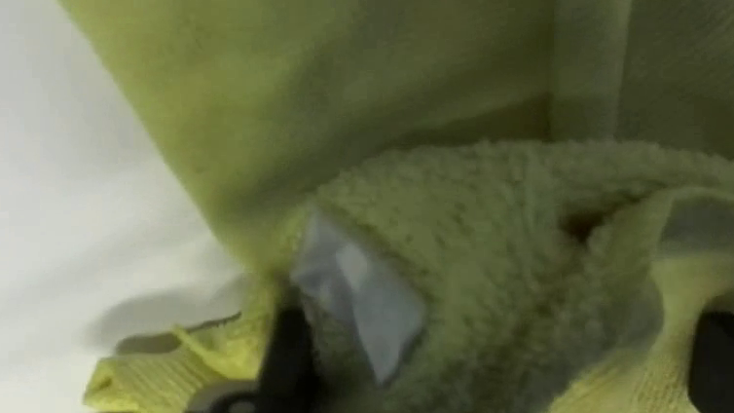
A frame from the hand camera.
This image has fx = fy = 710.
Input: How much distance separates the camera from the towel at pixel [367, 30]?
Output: The depth is 14.0 cm.
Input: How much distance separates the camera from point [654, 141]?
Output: The depth is 14.7 cm.
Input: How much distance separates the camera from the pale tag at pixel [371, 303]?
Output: The depth is 13.6 cm.
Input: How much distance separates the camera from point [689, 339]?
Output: The depth is 15.5 cm.
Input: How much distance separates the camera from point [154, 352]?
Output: The depth is 19.0 cm.
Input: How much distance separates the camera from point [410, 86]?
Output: The depth is 14.5 cm.
